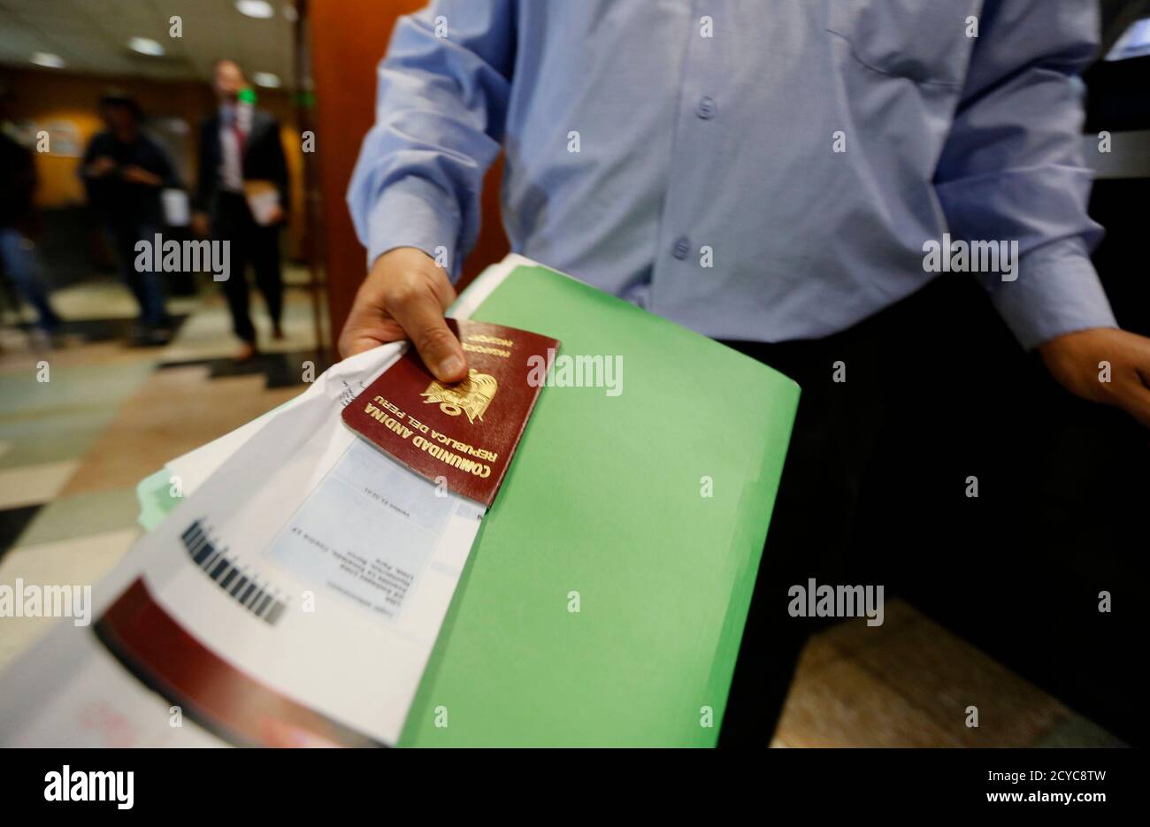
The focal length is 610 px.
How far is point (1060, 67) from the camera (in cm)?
44.4
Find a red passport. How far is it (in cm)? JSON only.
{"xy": [460, 409], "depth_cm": 32.2}
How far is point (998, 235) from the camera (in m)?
0.46
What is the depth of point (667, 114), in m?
0.39
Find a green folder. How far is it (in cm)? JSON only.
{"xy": [609, 540], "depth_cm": 30.8}
